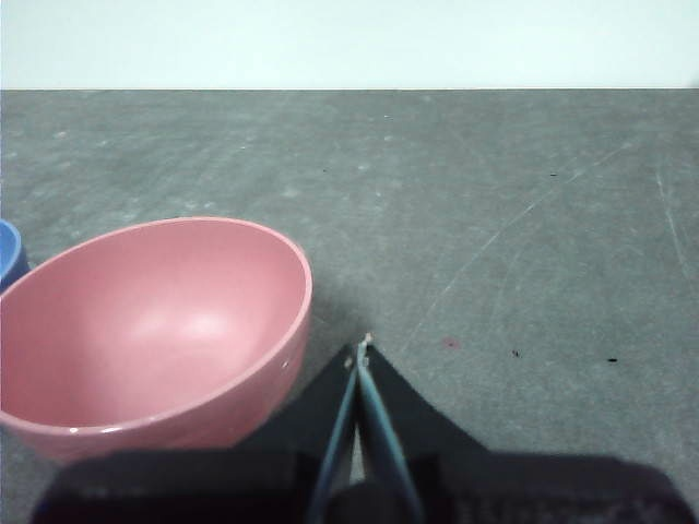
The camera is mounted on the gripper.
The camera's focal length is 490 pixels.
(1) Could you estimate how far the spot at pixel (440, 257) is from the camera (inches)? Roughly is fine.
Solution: Roughly 14 in
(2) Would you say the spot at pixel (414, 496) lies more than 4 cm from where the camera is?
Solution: Yes
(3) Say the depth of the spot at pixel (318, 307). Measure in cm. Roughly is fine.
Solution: Roughly 33 cm
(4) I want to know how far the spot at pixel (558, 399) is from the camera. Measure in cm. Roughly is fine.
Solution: Roughly 26 cm
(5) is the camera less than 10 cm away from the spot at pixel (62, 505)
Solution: Yes
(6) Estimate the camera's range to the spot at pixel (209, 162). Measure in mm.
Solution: Roughly 532 mm
